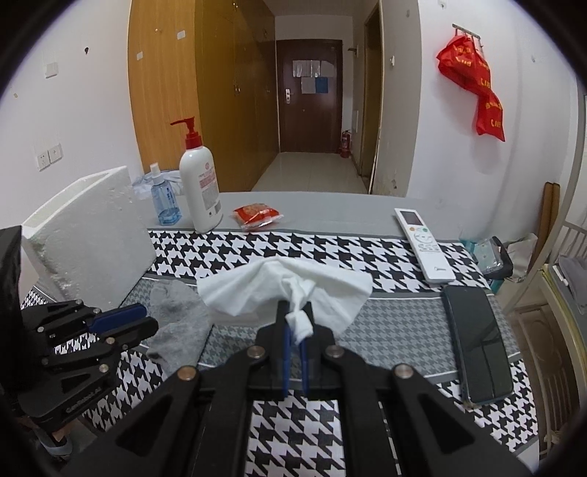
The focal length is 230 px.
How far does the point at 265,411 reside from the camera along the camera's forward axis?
157 mm

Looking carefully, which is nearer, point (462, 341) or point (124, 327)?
point (124, 327)

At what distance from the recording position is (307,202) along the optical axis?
453mm

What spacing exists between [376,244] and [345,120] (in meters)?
3.607

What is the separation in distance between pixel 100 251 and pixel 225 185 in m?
1.595

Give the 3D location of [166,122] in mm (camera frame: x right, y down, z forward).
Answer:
(-856, -855, 1157)

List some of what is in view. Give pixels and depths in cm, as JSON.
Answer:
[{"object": "phone", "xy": [477, 338], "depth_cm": 17.7}, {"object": "white cloth", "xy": [286, 286], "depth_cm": 12.2}, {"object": "pump bottle", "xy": [200, 191], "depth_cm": 33.2}, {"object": "sock", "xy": [176, 323], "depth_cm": 21.9}, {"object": "remote", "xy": [422, 244], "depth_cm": 30.3}]

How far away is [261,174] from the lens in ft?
8.848

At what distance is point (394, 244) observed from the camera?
33.8 centimetres

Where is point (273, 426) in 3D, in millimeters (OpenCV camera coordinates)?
(-17, 149, 146)

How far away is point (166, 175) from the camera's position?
131.6 cm

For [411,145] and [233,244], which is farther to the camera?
[411,145]

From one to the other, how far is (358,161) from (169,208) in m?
2.732

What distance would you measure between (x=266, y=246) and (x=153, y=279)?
18.4 centimetres

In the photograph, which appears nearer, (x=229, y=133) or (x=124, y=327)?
(x=124, y=327)

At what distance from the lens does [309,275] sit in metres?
0.128

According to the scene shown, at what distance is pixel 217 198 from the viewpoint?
38.4 centimetres

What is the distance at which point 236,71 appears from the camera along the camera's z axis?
1.465m
